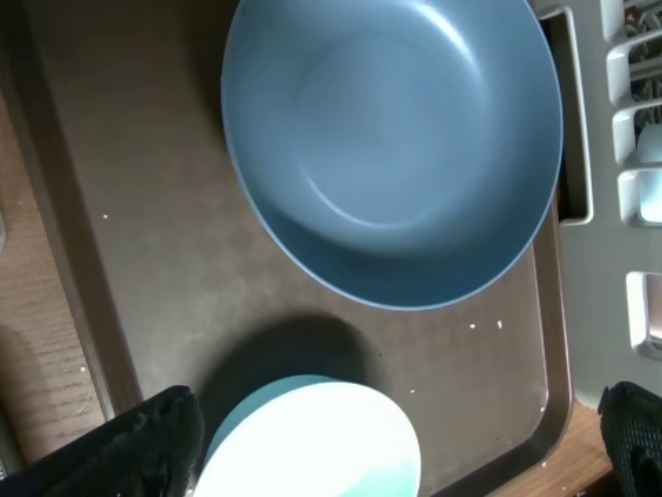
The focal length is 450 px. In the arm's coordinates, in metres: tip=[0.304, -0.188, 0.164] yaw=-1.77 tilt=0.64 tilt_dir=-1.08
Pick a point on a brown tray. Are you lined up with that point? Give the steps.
Brown tray: pixel (203, 315)
Spot straight below the gripper: (239, 291)
Error right in the image ~ -0.018 m
Error up in the image ~ -0.012 m
Image right, in the arm's axes = (cos(yaw), sin(yaw)) = (cos(-1.77), sin(-1.77)) = (-0.198, -0.980)
Image up, in the arm's axes = (-sin(yaw), cos(yaw)) = (0.980, -0.198)
Move = error right * image right + error up * image up = -0.018 * (-0.198, -0.980) + (-0.012) * (0.980, -0.198) = (-0.008, 0.020) m
New position = tip + move = (0.304, -0.188) + (-0.008, 0.020) = (0.296, -0.168) m
Distance to move = sqrt((-0.008)**2 + 0.020**2) = 0.022 m
Lined up (within 0.02 m)? 0.022 >= 0.02, so no
